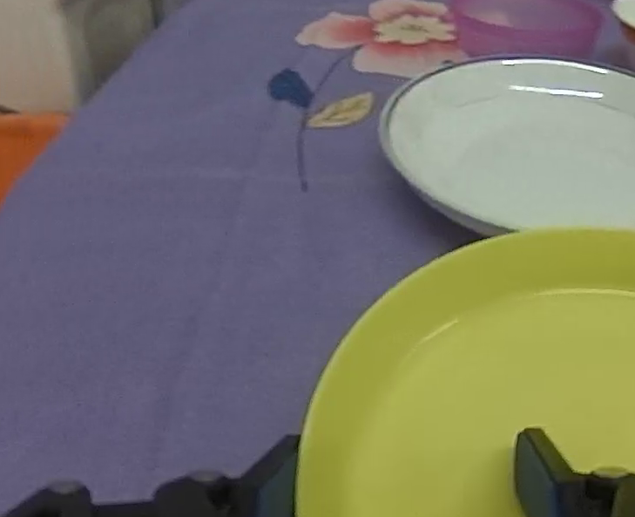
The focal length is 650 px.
<question>Report the depth value at the yellow plate @ (608, 406). In cm, please.</question>
<answer>16.5 centimeters.</answer>
<question>Please tell me the depth of the purple tablecloth @ (119, 276) as seen from the camera. In cm, please.</question>
<answer>27.2 centimeters.</answer>
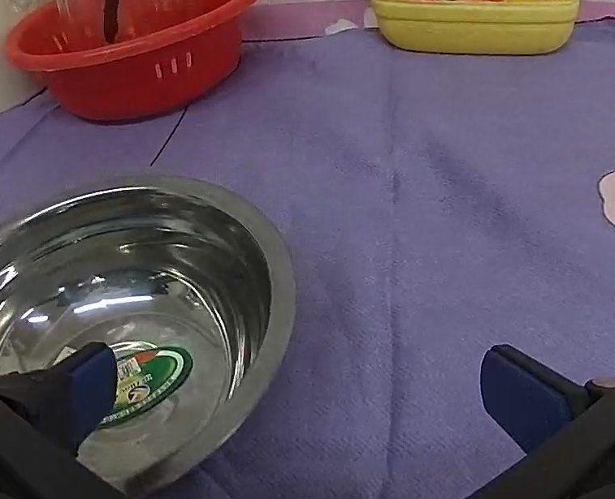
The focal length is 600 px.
<question>Report the depth value at the red basket @ (134, 45). In cm, please.</question>
<answer>31.2 centimeters.</answer>
<question>Please tell me the depth of point (474, 45) as seen from the camera. In cm, please.</question>
<answer>37.7 centimeters.</answer>
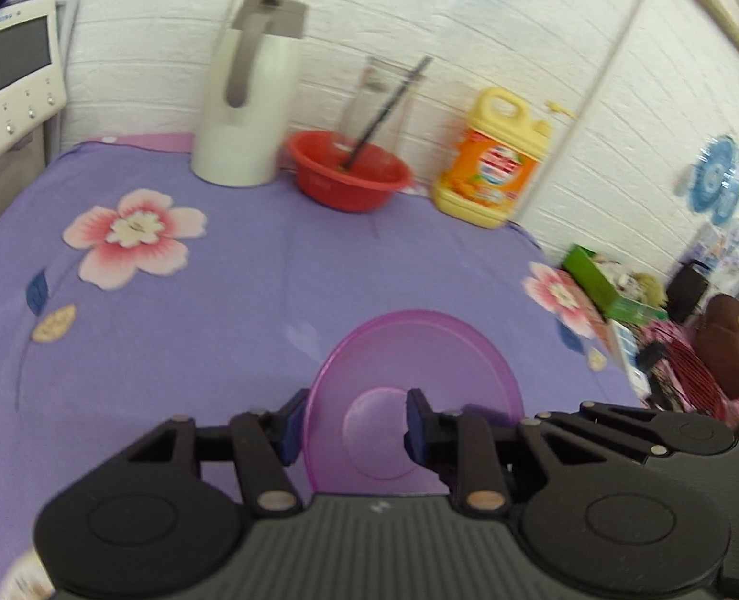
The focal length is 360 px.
<question>Report the depth value at the translucent purple bowl @ (415, 375). In cm, please.</question>
<answer>16.9 centimeters.</answer>
<question>Please tell me the depth of the purple flowered tablecloth @ (258, 289) as seen from the camera. In cm, please.</question>
<answer>31.8 centimeters.</answer>
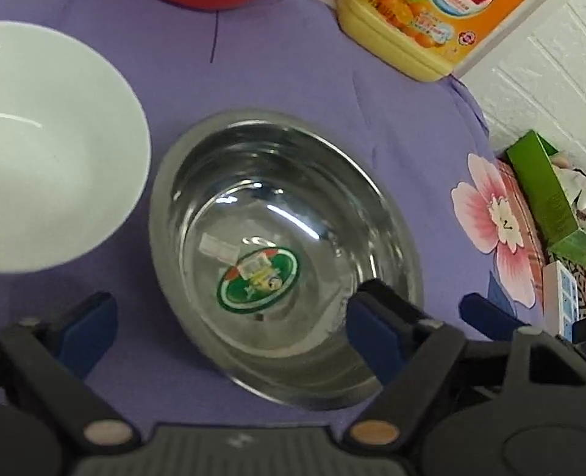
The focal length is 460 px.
<question>Report the depth value at the steel bowl @ (285, 255). In cm, please.</question>
<answer>24.9 centimeters.</answer>
<question>Please tell me the depth of point (524, 17) as seen from the camera. In cm, please.</question>
<answer>50.0 centimeters.</answer>
